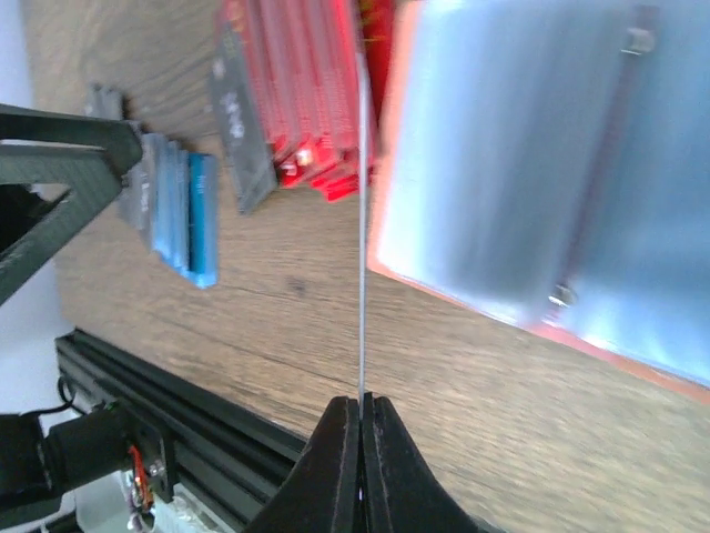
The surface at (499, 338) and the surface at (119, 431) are 40.4 centimetres apart.
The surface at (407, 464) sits 6.4 centimetres from the camera.
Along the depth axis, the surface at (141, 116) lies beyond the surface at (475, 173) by 20.5 centimetres.
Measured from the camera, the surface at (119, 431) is 41.6 centimetres away.
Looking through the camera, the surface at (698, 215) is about 10.6 centimetres away.
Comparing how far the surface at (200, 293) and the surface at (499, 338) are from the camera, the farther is the surface at (200, 293).
